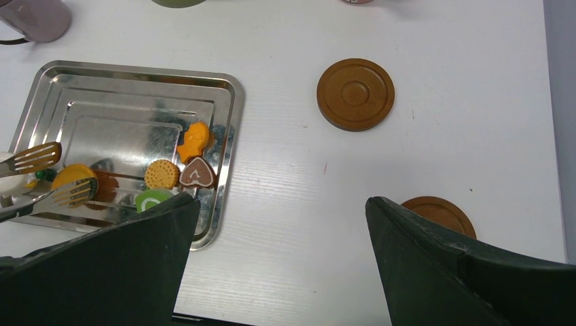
Can you tell me the distance from the gripper's fingers to the orange fish-shaped sweet at pixel x=197, y=136?
=> 294 millimetres.
